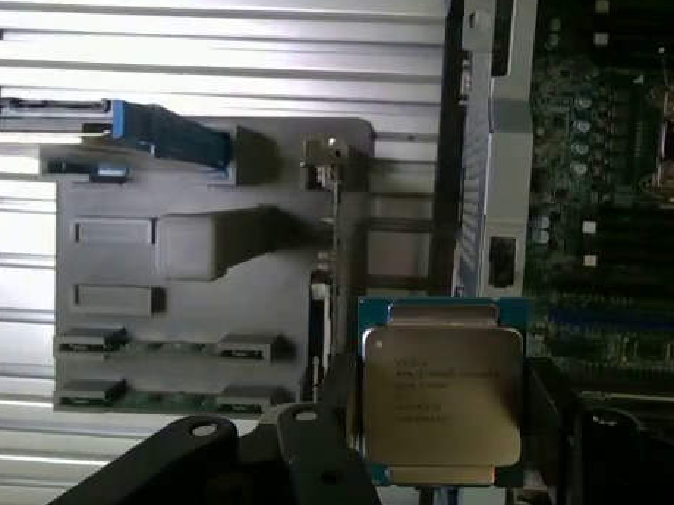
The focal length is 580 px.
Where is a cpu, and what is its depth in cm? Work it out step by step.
Pixel: (441, 393)
Edge pixels: (436, 485), (440, 298)
Apparent size = √((440 − 436)² + (485 − 298)²) = 187 px
Physical size ≈ 4.4 cm
Depth = focal length × physical size ÷ apparent size = 580 × 4.4 ÷ 187 = 13.6 cm
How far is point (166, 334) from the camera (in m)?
0.40
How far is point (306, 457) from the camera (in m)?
0.09
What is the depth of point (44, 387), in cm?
40.8
